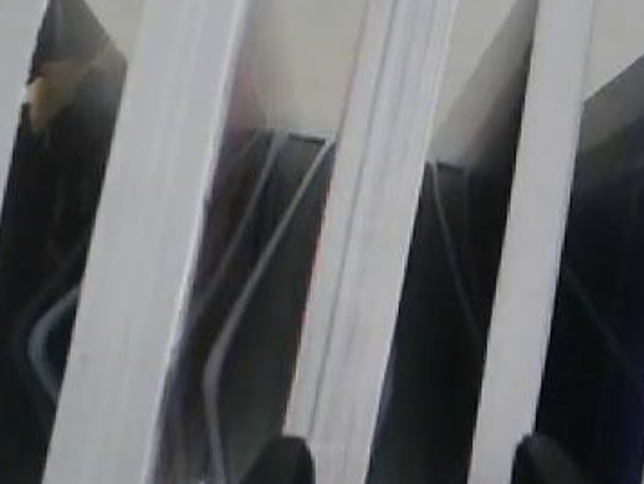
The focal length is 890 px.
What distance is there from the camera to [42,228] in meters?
0.189

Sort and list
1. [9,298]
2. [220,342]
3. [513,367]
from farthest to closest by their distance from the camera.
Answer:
[220,342]
[9,298]
[513,367]

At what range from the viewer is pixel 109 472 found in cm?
16.2

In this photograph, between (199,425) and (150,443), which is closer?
(150,443)

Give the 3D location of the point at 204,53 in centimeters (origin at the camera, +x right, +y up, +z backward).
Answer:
(-2.1, 3.5, -17.0)

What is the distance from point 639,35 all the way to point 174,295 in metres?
0.288

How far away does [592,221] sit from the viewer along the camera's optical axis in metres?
0.216

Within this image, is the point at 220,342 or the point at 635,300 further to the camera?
the point at 220,342

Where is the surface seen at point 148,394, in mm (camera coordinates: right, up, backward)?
(-31, -27, -164)

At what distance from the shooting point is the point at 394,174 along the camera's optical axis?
0.539 feet

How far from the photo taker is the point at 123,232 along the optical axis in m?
0.167

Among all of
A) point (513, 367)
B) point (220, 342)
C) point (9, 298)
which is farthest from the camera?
point (220, 342)

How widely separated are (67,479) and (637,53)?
0.309 metres

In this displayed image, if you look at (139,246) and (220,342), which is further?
(220,342)

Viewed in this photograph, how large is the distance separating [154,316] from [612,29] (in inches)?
11.30

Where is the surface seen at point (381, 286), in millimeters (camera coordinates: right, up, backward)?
(11, -8, -162)

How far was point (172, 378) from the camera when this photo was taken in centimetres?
16.8

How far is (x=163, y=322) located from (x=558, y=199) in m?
0.076

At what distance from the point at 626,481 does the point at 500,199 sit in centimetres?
5.9

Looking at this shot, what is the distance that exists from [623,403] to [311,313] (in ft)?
0.214

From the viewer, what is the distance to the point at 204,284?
18.1cm

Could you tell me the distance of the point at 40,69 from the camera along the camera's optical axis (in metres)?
0.178

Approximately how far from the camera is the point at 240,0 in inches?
6.77
